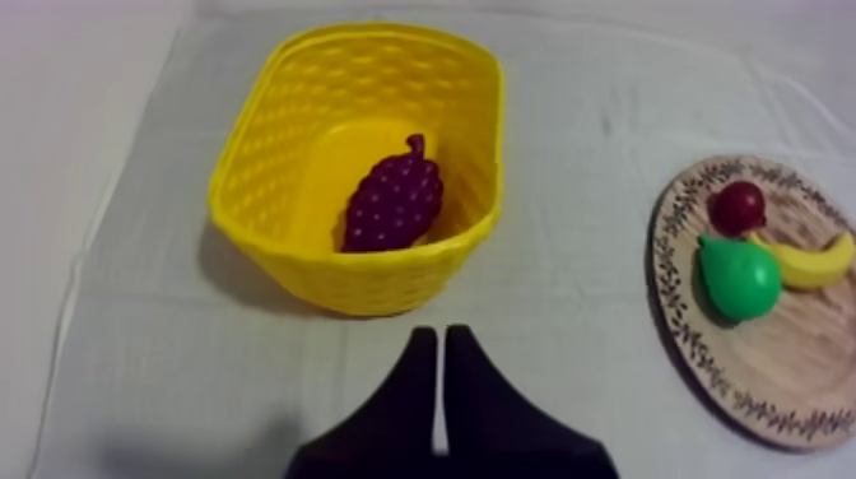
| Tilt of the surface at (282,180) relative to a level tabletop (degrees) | 75 |
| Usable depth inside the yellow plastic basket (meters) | 0.11 |
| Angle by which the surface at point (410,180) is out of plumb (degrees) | 82 |
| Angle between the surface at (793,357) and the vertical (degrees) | 88 |
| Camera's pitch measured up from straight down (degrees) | 31 |
